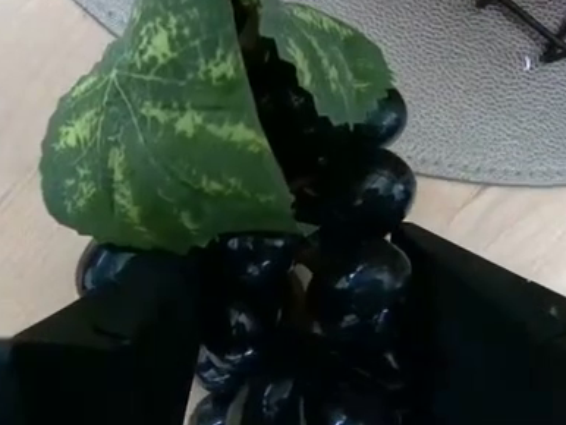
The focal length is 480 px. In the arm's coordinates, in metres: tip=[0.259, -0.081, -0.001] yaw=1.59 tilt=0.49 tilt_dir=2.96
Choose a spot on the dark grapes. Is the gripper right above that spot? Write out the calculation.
Dark grapes: at (343, 191)
Spot straight below the gripper: (295, 249)
Gap right in the picture ≈ 0.004 m
Gap up in the picture ≈ 0.012 m
Picture right, in the arm's axes = (cos(yaw), sin(yaw)) = (cos(1.59), sin(1.59)) = (-0.019, 1.000)
Picture up, in the arm's axes = (-sin(yaw), cos(yaw)) = (-1.000, -0.019)
Move = gap right × picture right + gap up × picture up = 0.004 × (-0.019, 1.000) + 0.012 × (-1.000, -0.019) = (-0.012, 0.004) m
New position = tip + move = (0.259, -0.081) + (-0.012, 0.004) = (0.247, -0.077) m
Length of the move = √((-0.012)² + 0.004²) = 0.013 m
Lined up (within 0.02 m)? 0.013 < 0.02, so yes
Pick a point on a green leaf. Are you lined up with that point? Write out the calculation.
Green leaf: at (167, 119)
Spot straight below the gripper: (295, 249)
Gap right in the picture ≈ -0.027 m
Gap up in the picture ≈ 0.022 m
Picture right, in the arm's axes = (cos(yaw), sin(yaw)) = (cos(1.59), sin(1.59)) = (-0.019, 1.000)
Picture up, in the arm's axes = (-sin(yaw), cos(yaw)) = (-1.000, -0.019)
Move = gap right × picture right + gap up × picture up = -0.027 × (-0.019, 1.000) + 0.022 × (-1.000, -0.019) = (-0.021, -0.027) m
New position = tip + move = (0.259, -0.081) + (-0.021, -0.027) = (0.238, -0.108) m
Length of the move = √((-0.021)² + (-0.027)²) = 0.034 m
Lined up (within 0.02 m)? 0.034 ≥ 0.02, so no
